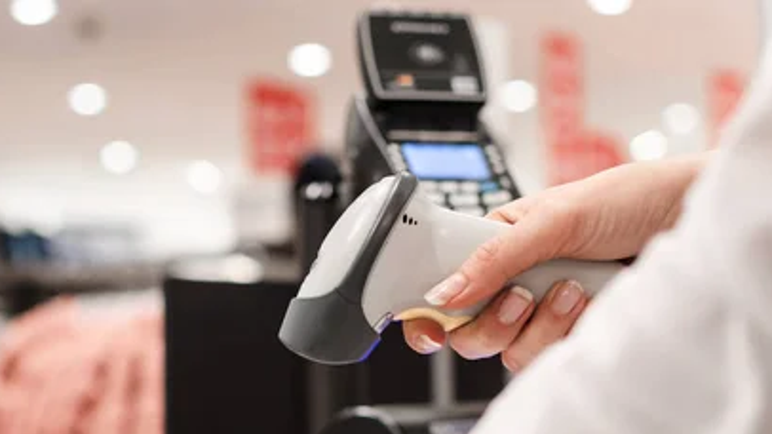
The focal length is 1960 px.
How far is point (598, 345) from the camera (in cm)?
82.5
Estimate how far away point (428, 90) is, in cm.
136.8
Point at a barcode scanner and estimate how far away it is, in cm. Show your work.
Location: (398, 273)
Opposite edges: (291, 303), (618, 265)
Size in pixels = √((618 − 291)² + (303 − 265)²) = 329 px
Actual size ≈ 16.8 cm
Depth = focal length × actual size ÷ size in pixels = 1960 × 16.8 ÷ 329 = 100.1 cm
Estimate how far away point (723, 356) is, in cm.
81.1
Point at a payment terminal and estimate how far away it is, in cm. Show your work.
Location: (424, 111)
Opposite edges: (385, 12), (470, 214)
Size in pixels = √((470 − 385)² + (214 − 12)²) = 219 px
Actual size ≈ 15.3 cm
Depth = focal length × actual size ÷ size in pixels = 1960 × 15.3 ÷ 219 = 136.9 cm
